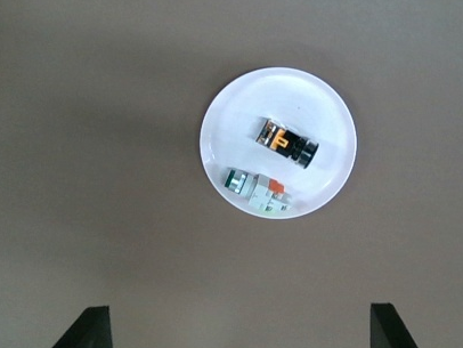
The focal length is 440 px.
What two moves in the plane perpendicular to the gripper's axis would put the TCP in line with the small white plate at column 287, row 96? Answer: Right 3.6 centimeters and up 8.4 centimeters.
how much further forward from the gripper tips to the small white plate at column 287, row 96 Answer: 36.5 centimeters.
